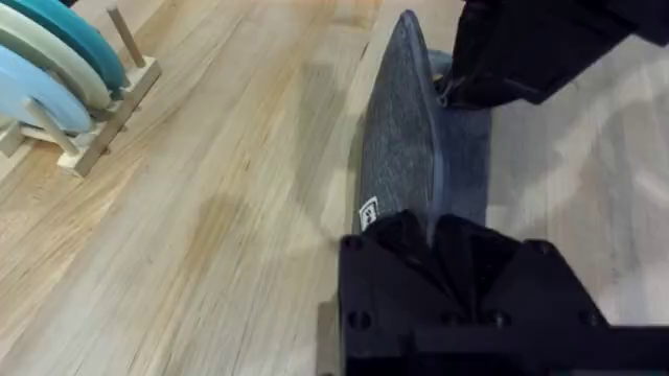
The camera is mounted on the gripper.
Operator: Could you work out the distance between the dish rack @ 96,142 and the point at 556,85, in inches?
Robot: 12.5 inches.
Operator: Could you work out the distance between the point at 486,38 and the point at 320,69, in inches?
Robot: 8.0 inches.
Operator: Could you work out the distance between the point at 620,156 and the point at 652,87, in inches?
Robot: 4.3 inches.
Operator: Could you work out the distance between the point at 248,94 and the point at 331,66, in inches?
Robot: 3.4 inches.
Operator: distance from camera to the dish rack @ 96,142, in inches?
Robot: 11.8 inches.
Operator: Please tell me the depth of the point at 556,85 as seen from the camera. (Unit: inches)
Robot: 7.3 inches.
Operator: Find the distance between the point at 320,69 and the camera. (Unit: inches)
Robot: 14.6 inches.
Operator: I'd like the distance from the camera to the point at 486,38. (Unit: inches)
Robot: 7.6 inches.
